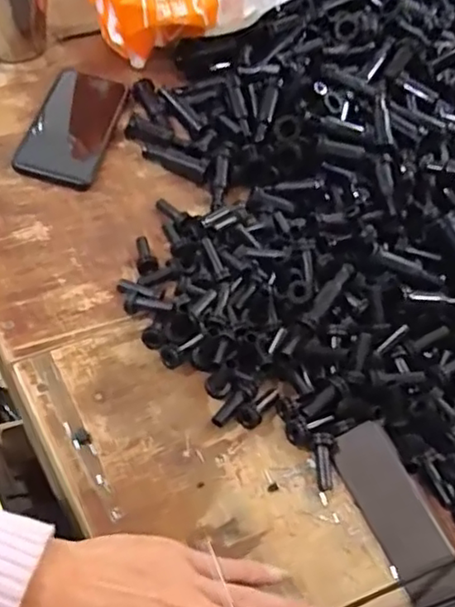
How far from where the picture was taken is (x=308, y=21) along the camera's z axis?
0.712m

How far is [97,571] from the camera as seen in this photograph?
0.340m

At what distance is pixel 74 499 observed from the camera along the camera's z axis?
1.285 feet

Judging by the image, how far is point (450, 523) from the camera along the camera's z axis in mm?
456

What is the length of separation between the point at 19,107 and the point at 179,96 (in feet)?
0.523

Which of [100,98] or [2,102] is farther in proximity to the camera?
[100,98]

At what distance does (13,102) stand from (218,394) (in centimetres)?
35.9

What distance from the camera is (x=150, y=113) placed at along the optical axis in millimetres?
622

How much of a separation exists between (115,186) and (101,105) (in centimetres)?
20.6

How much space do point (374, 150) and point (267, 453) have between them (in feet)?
0.999

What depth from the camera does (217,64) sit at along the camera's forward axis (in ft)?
2.306

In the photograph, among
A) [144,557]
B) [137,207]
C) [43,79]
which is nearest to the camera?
[144,557]

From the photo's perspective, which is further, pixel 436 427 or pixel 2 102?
pixel 2 102

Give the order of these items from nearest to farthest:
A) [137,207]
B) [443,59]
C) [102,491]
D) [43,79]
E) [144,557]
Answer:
1. [144,557]
2. [102,491]
3. [137,207]
4. [43,79]
5. [443,59]

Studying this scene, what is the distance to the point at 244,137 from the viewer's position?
618 mm

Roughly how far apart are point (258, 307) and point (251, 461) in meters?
0.129

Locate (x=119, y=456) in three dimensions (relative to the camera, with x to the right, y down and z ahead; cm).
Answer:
(-7.5, 10.5, 41.6)

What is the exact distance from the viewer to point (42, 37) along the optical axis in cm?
65.8

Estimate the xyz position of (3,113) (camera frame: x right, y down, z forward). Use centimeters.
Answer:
(-21.8, -18.3, 58.7)

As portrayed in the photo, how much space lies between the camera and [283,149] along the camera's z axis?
59.0 centimetres

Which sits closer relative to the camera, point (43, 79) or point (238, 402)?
point (238, 402)

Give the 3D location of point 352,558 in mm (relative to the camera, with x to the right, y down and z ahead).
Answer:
(80, 168, 420)

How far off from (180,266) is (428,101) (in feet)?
1.042
